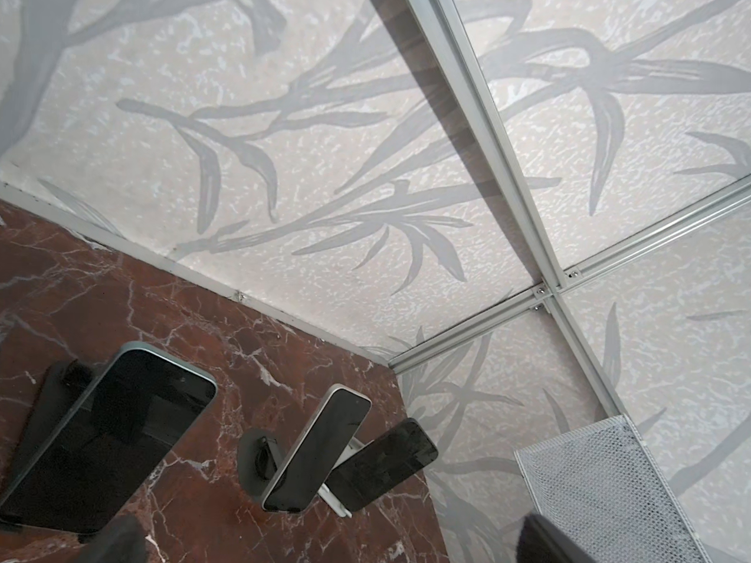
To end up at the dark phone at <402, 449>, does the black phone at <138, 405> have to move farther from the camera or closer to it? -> Farther
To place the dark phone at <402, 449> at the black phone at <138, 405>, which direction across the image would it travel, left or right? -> Left
